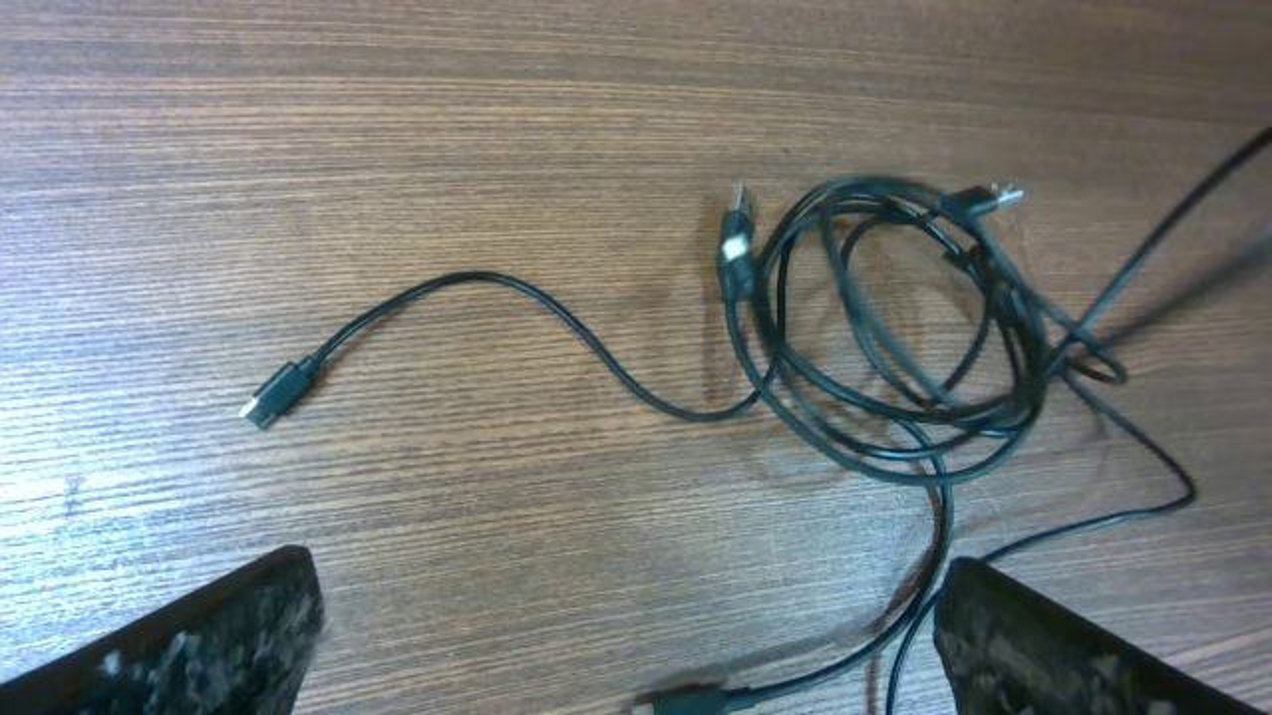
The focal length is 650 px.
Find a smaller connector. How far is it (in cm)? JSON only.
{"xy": [285, 388], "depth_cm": 20.8}
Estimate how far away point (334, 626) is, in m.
0.199
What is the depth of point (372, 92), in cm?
24.5
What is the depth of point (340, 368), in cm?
21.8
